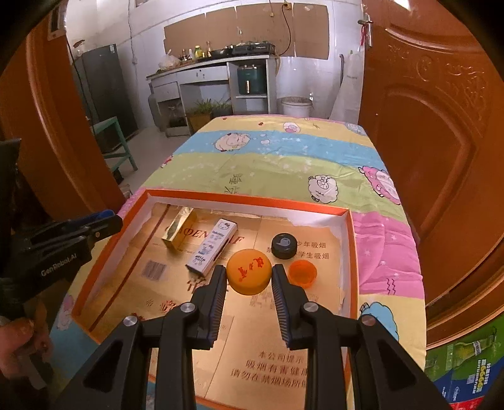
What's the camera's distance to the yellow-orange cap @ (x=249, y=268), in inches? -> roughly 4.7in
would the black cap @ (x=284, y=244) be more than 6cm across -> no
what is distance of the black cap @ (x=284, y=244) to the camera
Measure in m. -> roughly 0.211m
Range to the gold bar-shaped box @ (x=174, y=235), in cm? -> roughly 22.6cm
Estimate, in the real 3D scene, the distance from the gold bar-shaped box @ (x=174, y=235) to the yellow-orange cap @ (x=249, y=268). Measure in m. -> roughly 0.143m
